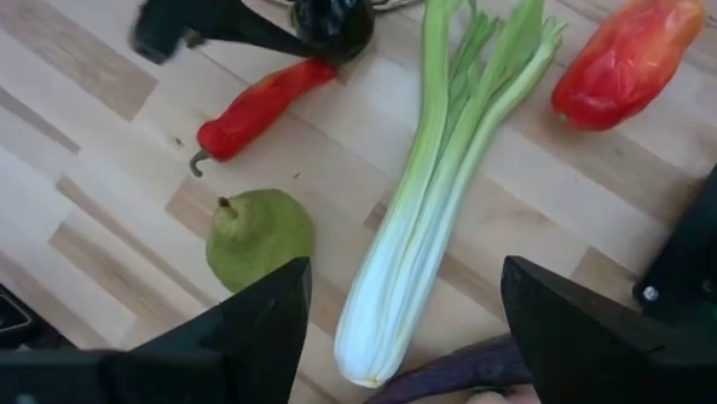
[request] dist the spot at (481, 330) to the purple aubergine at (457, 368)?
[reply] 1.5 inches
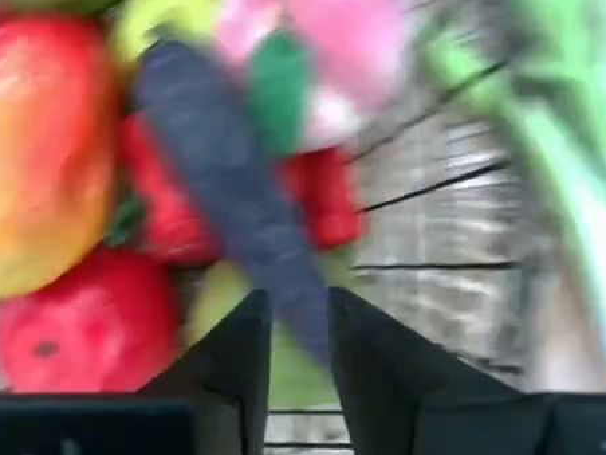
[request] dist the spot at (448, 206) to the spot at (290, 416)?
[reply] 5.6 inches
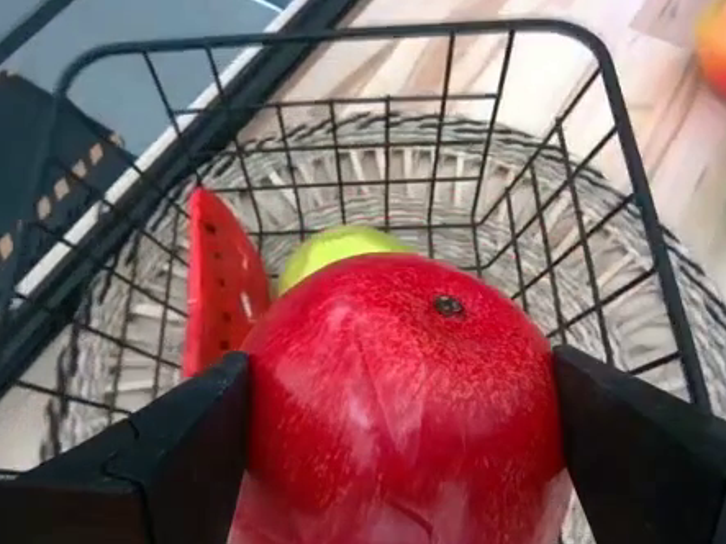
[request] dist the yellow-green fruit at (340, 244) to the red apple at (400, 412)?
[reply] 6.2 inches
